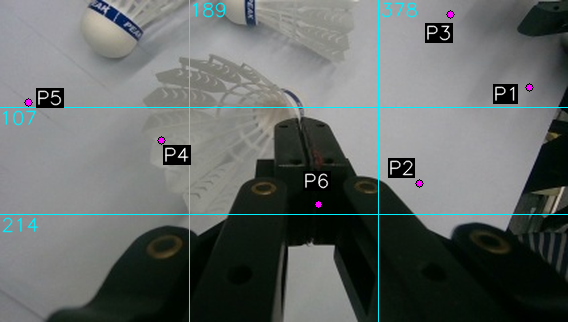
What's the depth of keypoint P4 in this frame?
It's about 158 mm away.
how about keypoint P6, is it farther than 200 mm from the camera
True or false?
False.
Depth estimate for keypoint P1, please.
Keypoint P1 sits about 263 mm away.
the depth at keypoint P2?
210 mm from the camera.
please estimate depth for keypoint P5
Depth: 146 mm.
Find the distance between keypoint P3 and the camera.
I'd say 249 mm.
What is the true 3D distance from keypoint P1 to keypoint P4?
Somewhere around 314 mm.
